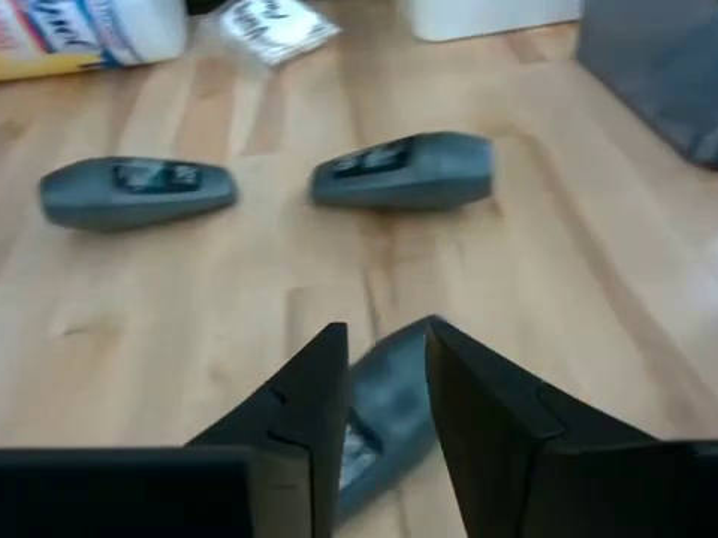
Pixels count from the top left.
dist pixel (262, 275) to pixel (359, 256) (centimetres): 5.6
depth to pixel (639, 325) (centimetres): 23.5
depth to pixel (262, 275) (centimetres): 27.4
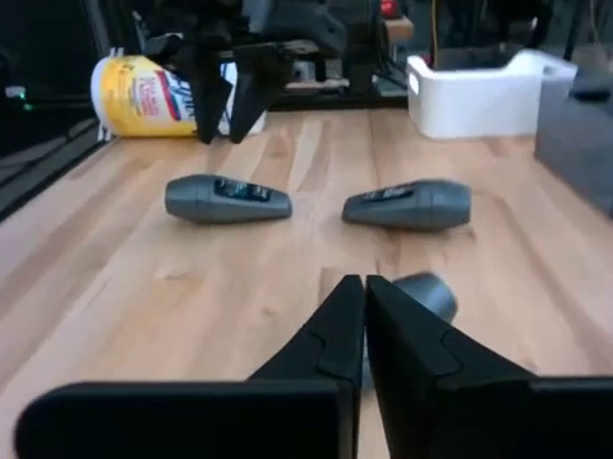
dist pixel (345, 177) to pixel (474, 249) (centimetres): 17.3
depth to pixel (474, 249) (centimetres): 33.1
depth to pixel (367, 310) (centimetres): 9.0
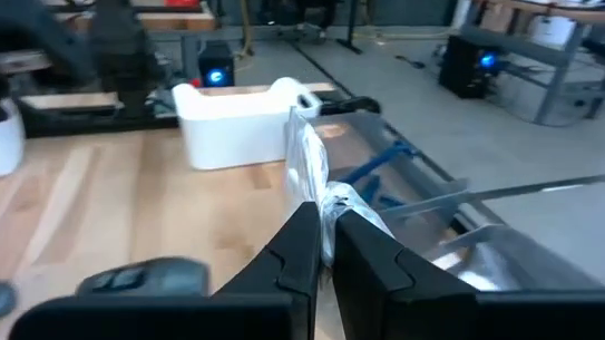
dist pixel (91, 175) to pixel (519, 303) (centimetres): 52.4
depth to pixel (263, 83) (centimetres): 310.4
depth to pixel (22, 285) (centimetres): 31.8
